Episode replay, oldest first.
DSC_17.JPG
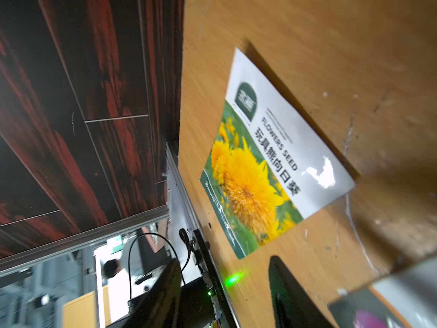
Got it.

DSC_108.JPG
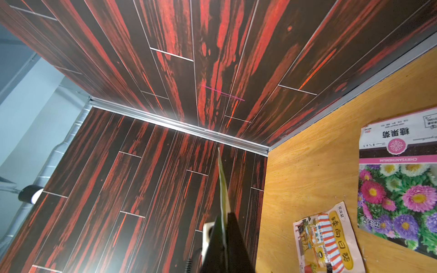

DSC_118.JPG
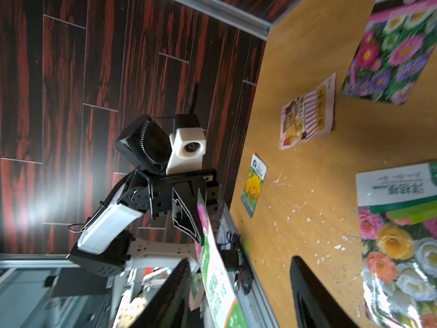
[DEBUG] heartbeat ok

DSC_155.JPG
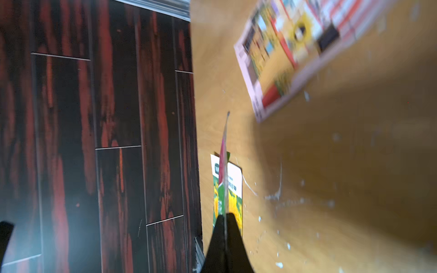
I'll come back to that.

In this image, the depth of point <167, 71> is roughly 50.2 centimeters.
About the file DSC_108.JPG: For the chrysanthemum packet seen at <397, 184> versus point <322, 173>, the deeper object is point <322, 173>.
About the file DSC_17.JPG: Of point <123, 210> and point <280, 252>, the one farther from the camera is point <123, 210>.
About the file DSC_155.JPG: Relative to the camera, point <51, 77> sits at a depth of 38.3 centimeters.
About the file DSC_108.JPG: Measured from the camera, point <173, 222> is 68.3 centimeters away.
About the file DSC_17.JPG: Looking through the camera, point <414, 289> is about 7.4 centimeters away.
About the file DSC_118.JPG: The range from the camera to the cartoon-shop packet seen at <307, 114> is 38.4 centimeters.
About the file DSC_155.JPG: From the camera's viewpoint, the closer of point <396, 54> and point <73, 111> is point <396, 54>.
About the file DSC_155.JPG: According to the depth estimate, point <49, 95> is 38.2 centimeters from the camera.
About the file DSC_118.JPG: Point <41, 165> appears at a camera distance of 74.2 centimeters.
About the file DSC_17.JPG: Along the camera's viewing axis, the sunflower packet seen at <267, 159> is 13.5 centimeters out.
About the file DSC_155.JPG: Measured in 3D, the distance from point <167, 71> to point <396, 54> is 52.3 centimeters.
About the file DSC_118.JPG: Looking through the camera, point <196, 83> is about 74.8 centimeters away.
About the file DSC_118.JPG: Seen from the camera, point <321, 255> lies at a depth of 29.9 centimeters.
